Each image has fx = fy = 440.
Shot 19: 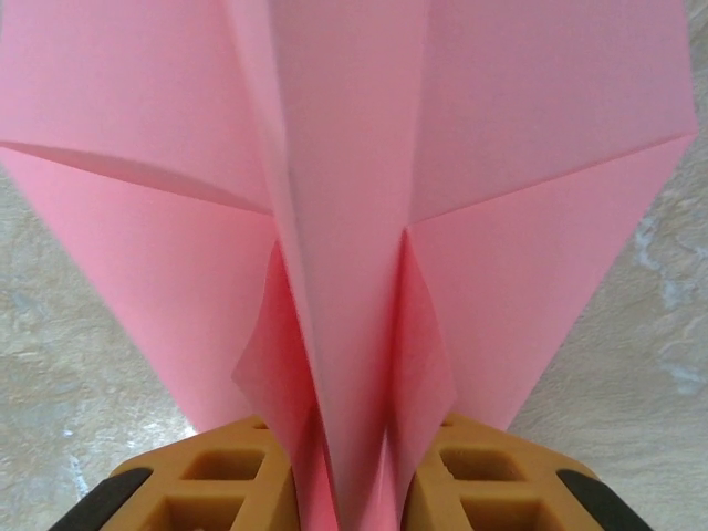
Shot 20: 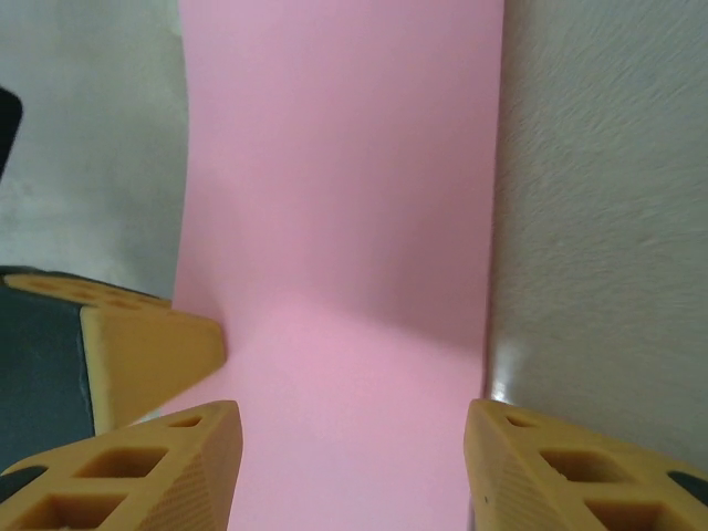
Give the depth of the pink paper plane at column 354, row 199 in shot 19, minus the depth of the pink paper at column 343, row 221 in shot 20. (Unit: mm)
-47
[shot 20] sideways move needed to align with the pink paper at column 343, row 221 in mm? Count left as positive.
3
